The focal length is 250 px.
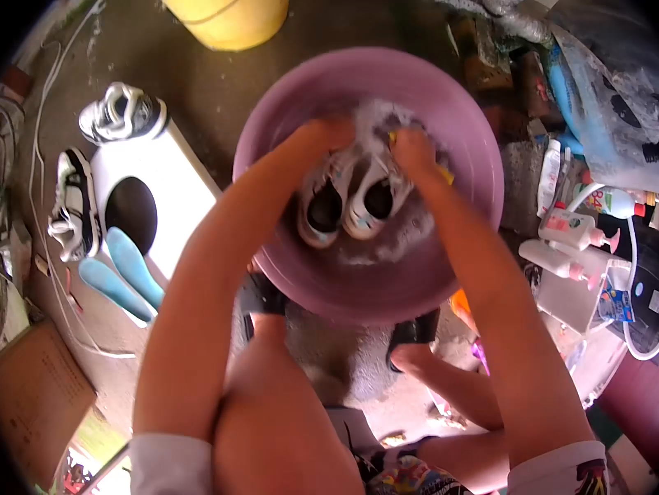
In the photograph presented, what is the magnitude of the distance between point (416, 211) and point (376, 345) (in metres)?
0.38

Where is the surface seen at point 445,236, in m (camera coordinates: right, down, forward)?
(0.158, -0.016, 0.321)

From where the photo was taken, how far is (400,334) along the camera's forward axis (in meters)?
0.63

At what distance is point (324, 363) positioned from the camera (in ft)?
2.14

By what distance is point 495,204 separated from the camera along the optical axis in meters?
0.40

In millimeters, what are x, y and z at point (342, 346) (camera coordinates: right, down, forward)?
(31, 263, 639)

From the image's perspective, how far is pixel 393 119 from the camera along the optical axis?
18.15 inches

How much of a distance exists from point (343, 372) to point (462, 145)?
662 millimetres

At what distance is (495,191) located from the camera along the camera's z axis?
397 millimetres

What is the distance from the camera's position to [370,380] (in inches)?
27.44

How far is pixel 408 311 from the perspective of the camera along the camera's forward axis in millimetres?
416

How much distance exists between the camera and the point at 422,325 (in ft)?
1.85

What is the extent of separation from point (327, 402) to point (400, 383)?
24.5cm

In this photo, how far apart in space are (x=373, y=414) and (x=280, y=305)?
0.60 m

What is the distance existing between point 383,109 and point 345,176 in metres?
0.17

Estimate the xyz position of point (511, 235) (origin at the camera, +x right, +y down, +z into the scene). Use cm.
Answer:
(40.4, -3.2, 45.9)

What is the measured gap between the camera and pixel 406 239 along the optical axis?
537 millimetres
